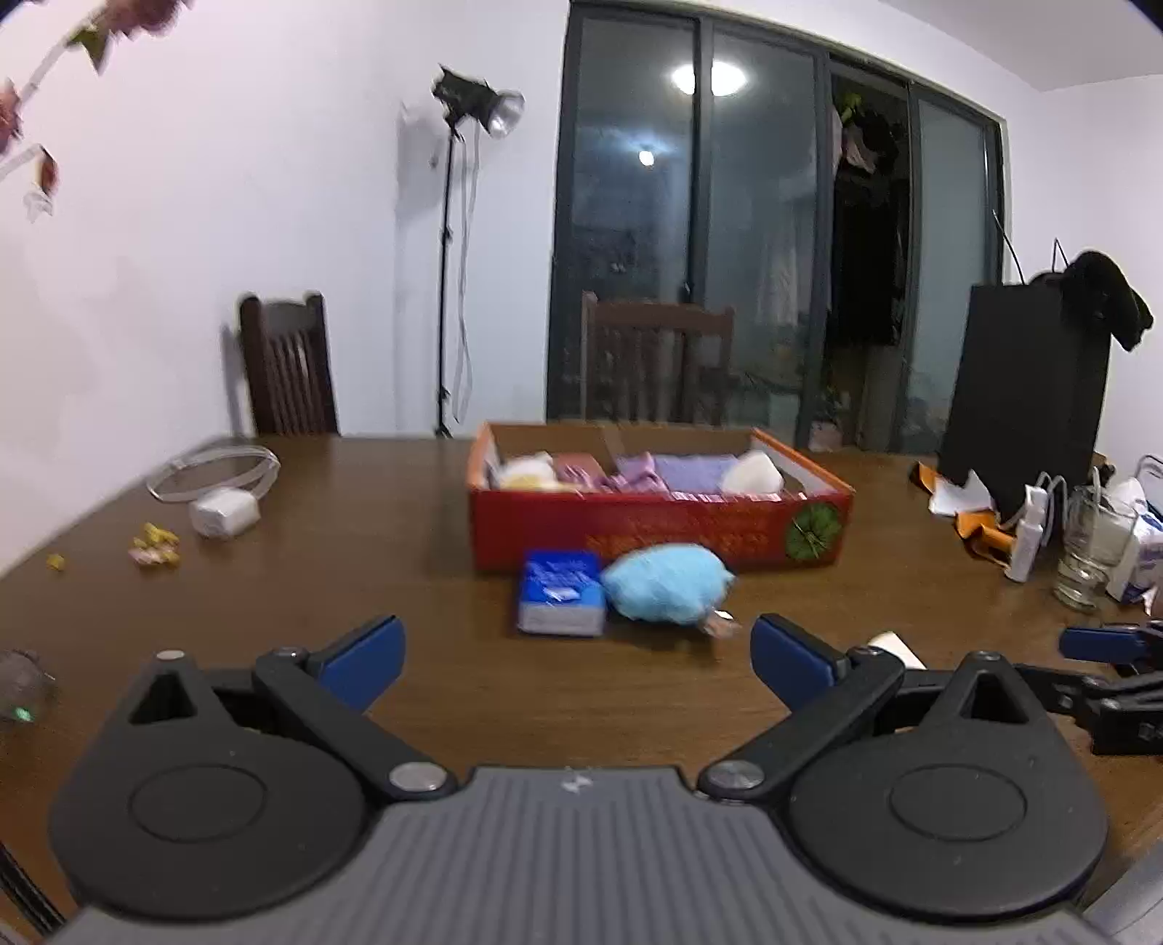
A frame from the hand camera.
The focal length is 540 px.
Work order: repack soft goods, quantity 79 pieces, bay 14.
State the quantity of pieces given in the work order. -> The work order gives a quantity of 79 pieces.
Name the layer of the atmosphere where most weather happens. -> The troposphere
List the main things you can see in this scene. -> There is a table with an open box, a fluffy toy, a small packet, a coiled cable and a drinking glass, with chairs and a lamp on a stand behind it.
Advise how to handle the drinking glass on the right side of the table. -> Grip gently and keep it upright.
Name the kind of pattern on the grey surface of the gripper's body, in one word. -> Ridges
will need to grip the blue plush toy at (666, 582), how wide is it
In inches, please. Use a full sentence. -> The physical width of the blue plush toy at (666, 582) comes out to 3.6 inches.
